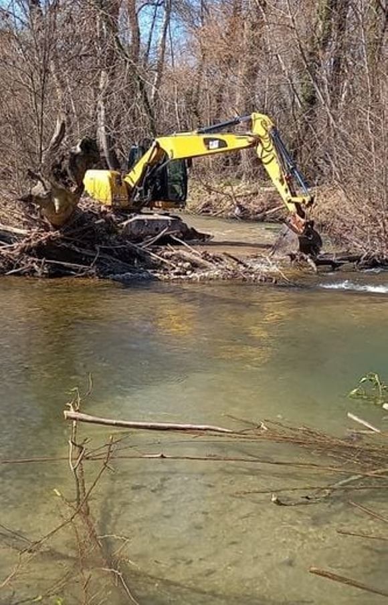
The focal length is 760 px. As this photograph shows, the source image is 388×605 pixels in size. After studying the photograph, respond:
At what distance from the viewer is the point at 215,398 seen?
5762 millimetres

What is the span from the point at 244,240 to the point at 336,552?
12979 millimetres

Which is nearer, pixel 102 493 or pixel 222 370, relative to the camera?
pixel 102 493

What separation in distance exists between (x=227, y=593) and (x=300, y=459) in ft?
5.10

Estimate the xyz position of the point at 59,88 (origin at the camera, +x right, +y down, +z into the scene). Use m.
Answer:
(-2.52, -4.02, 14.19)

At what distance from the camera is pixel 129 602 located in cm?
312

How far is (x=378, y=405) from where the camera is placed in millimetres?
5660

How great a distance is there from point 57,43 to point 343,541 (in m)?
11.9

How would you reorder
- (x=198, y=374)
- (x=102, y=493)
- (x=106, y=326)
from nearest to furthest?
(x=102, y=493) → (x=198, y=374) → (x=106, y=326)

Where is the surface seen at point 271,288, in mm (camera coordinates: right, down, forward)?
(1109, -197, 10852)

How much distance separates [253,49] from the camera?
25.7 meters

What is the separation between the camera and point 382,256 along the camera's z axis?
526 inches

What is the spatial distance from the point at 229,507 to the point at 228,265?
816 centimetres

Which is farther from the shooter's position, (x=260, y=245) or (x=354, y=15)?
(x=354, y=15)

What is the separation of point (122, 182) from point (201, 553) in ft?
38.7

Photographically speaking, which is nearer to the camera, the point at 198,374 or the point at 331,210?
the point at 198,374

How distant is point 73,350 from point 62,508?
322 centimetres

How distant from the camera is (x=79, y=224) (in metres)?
12.0

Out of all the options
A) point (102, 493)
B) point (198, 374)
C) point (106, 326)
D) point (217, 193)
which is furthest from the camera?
point (217, 193)

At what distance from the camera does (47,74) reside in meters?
12.9

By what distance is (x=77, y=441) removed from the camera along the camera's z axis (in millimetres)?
4844

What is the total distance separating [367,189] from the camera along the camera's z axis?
13578 millimetres

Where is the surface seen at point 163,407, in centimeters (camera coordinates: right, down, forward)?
(-22, 77, 550)
